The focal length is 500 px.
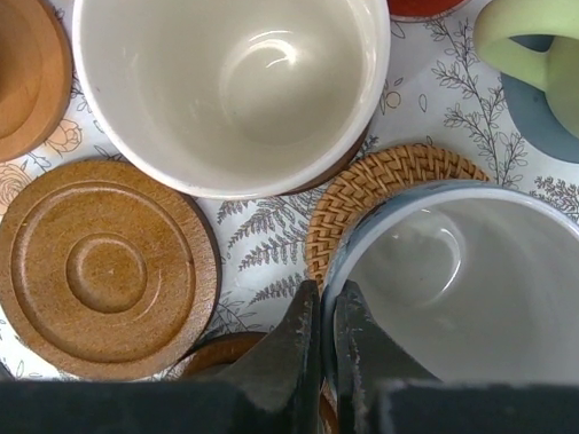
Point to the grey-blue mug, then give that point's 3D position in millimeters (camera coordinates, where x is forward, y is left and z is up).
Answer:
(484, 296), at (172, -70, -28)

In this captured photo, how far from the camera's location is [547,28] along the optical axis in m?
0.14

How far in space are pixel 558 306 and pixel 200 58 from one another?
0.15 metres

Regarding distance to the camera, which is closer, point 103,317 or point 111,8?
point 111,8

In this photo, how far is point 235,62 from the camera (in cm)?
22.5

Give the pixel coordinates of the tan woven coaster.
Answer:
(381,191)

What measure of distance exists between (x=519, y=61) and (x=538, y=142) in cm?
5.7

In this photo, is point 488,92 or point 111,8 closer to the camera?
point 111,8

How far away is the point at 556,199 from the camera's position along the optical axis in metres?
0.23

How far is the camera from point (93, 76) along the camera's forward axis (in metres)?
0.14

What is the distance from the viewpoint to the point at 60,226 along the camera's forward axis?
0.25 meters

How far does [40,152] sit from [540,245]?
22.9 cm

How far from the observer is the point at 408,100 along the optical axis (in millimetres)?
231

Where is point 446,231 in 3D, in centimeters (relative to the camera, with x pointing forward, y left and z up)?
(18.6, -6.0, -0.6)

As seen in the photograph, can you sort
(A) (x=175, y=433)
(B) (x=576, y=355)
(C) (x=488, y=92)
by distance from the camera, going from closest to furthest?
(A) (x=175, y=433), (B) (x=576, y=355), (C) (x=488, y=92)

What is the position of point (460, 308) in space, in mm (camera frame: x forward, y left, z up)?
(179, -64, -34)

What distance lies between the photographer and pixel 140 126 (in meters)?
0.15

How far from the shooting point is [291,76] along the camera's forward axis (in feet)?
0.74

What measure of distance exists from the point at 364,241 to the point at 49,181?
0.585 ft
